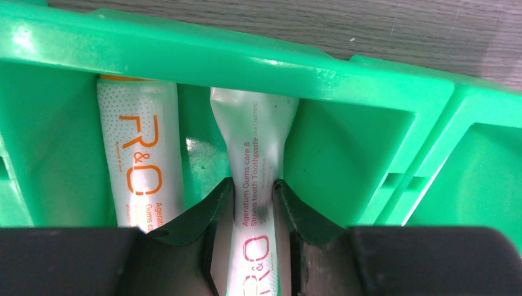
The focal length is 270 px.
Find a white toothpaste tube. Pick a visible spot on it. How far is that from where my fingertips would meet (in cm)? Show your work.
Where the fingertips would meet: at (252, 183), depth ≈ 14.9 cm
White toothpaste tube: at (138, 101), depth ≈ 10.2 cm
Forward = object depth - fingertip depth = 10.2 - 14.9 = -4.7 cm
Right of the fingertips ≈ -4.3 cm
Down from the fingertips ≈ -3.7 cm
Total distance = √(forward² + right² + down²) = √((-4.7)² + (-4.3)² + (-3.7)²) = 7.4 cm
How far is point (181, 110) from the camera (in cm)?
13.4
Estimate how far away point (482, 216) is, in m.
0.161
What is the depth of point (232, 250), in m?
0.140
